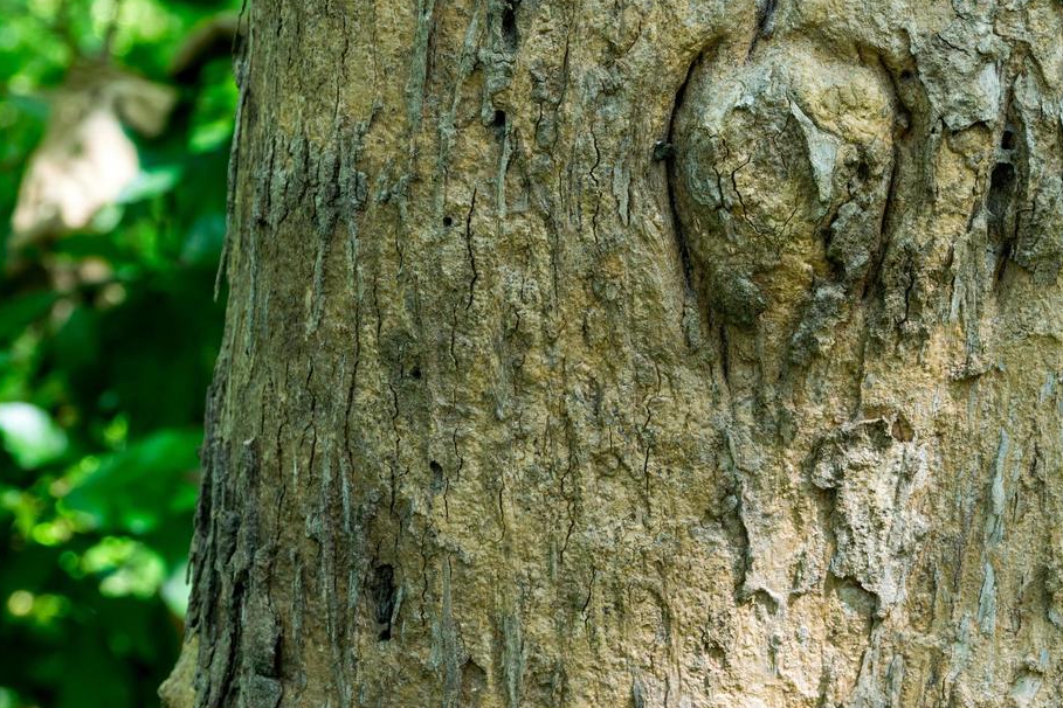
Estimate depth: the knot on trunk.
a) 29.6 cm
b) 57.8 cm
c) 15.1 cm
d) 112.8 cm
b
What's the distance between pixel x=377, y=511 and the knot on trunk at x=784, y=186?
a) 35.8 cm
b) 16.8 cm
b
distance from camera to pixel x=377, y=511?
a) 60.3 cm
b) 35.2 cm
a
